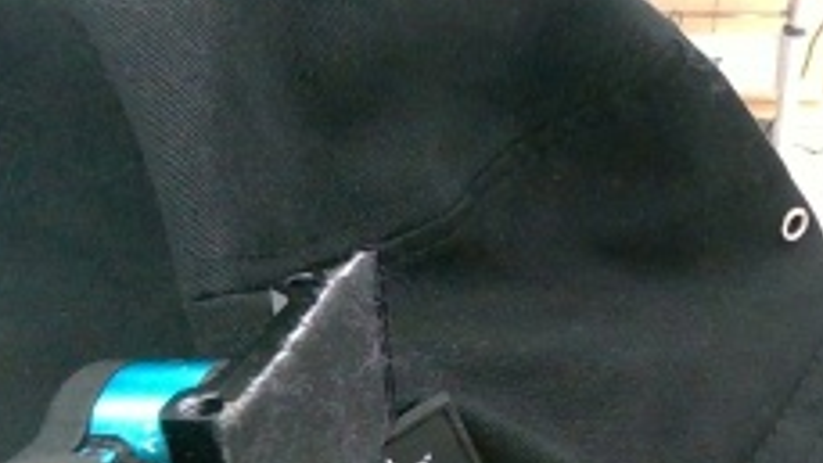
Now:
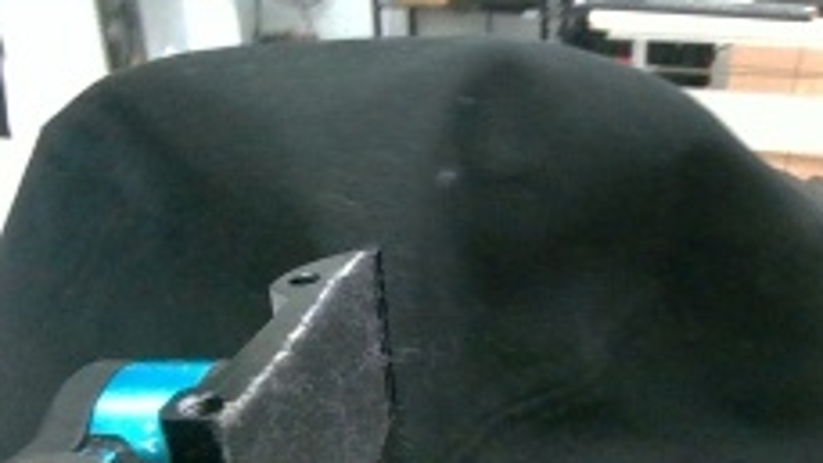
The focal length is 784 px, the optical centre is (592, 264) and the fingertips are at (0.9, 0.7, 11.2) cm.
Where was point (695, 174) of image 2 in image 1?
out of view
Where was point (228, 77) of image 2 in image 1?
out of view
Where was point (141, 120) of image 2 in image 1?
out of view
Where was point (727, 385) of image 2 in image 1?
[601, 226]
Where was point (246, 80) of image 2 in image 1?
out of view
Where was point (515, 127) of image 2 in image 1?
out of view
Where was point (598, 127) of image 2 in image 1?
out of view
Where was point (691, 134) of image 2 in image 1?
out of view
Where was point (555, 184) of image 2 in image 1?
out of view
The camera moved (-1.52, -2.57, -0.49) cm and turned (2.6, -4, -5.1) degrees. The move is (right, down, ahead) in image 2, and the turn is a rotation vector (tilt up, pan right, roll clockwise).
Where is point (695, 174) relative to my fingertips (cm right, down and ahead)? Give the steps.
In image 1: out of view, so can't triangulate
Estimated depth ≈ 14.6 cm
Right of the camera = (x - centre x) × depth / focal length = (695 - 592) × 14.6 / 784 = 1.9 cm
Down from the camera = (y - centre y) × depth / focal length = (174 - 264) × 14.6 / 784 = -1.7 cm
From the fingertips = (right, down, depth) - fingertips = (1.9, -1.7, 14.6) - (0.9, 0.7, 11.2) = (1.0, -2.4, 3.4) cm
Would closing now pinch that exact spot? no
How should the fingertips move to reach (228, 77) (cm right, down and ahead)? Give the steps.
In image 1: out of view, so can't triangulate
Estimated depth ≈ 14.1 cm
Right of the camera = (x - centre x) × depth / focal length = (228 - 592) × 14.1 / 784 = -6.5 cm
Down from the camera = (y - centre y) × depth / focal length = (77 - 264) × 14.1 / 784 = -3.4 cm
From the fingertips = (right, down, depth) - fingertips = (-6.5, -3.4, 14.1) - (0.9, 0.7, 11.2) = (-7.4, -4.1, 2.9) cm
Would closing now pinch that exact spot? no
